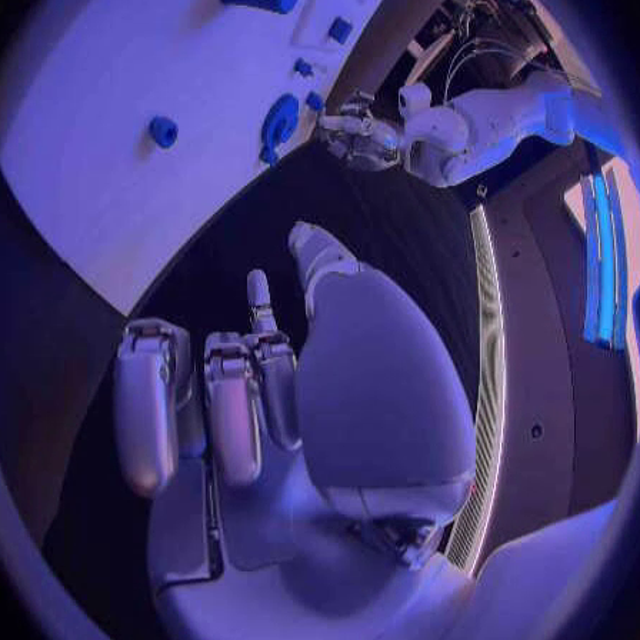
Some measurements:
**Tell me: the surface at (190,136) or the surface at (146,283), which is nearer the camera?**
surface at (190,136)

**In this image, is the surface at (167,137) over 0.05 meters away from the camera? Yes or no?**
Yes

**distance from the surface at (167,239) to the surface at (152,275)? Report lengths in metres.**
0.037

